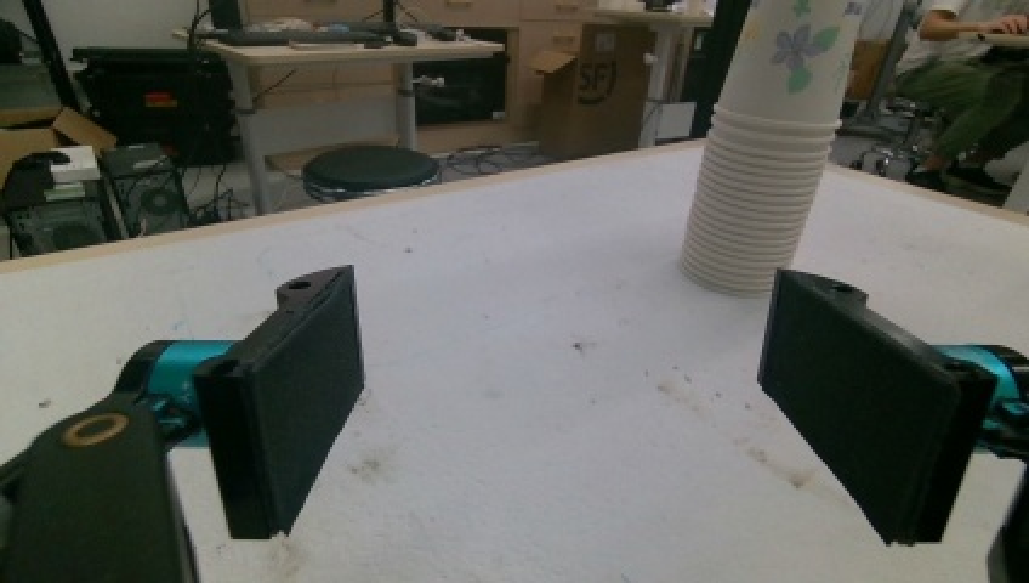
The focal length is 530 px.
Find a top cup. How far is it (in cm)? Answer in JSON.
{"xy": [787, 76], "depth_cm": 28.5}
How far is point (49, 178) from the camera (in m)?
1.21
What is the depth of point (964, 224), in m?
0.48
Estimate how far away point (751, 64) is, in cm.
29.6
